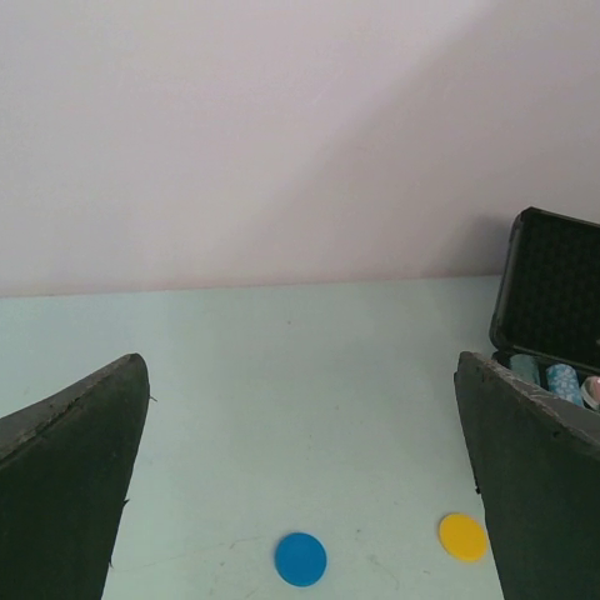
how much further does the gripper need to advance to be level with the blue disc
(in m)
Roughly 0.061 meters.
Which direction and how far sideways to align the fingertips with the blue disc? (in m)
About 0.007 meters to the left.
